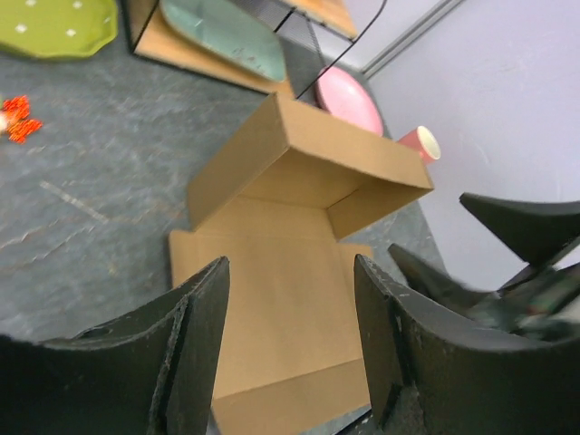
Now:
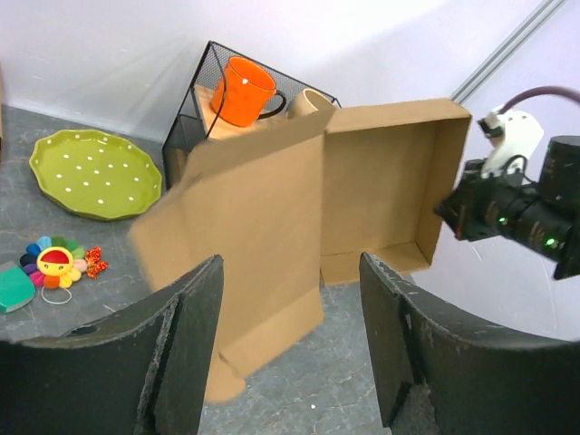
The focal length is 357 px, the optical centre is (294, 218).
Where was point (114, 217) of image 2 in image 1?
[45, 56]
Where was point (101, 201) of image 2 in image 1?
[21, 29]
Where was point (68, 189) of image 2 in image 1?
out of view
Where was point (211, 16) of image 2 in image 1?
out of view
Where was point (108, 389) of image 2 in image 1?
on the gripper
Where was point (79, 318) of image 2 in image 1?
[2, 198]
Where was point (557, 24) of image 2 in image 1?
out of view
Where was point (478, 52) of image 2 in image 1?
out of view
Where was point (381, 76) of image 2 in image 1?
out of view
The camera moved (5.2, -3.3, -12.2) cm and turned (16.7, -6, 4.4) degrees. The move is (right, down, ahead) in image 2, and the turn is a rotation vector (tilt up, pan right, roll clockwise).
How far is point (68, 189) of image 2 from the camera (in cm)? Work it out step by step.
In image 1: out of view, so can't triangulate
Depth by eye ≈ 53.7 cm
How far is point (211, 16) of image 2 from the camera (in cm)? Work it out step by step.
In image 1: out of view, so can't triangulate
Depth by eye ≈ 60.4 cm
